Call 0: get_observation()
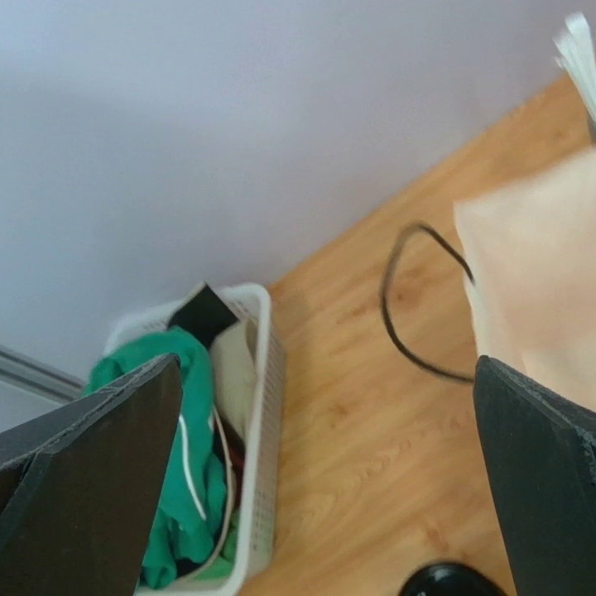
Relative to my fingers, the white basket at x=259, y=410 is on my left.
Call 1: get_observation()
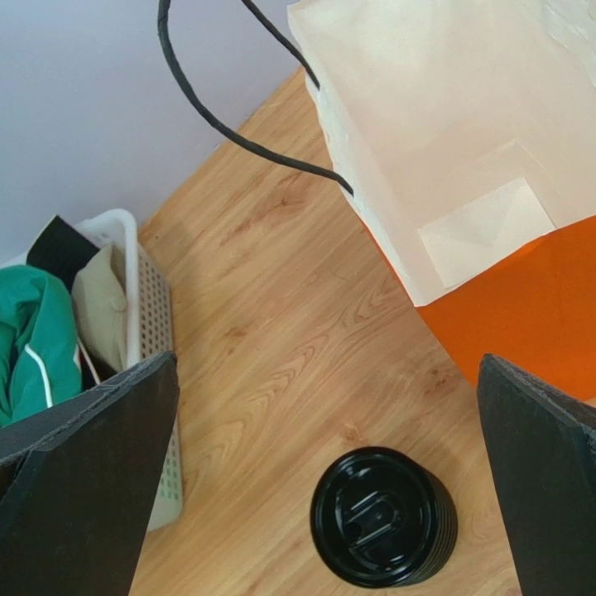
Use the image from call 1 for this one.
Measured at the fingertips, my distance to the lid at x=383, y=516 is 260 millimeters.
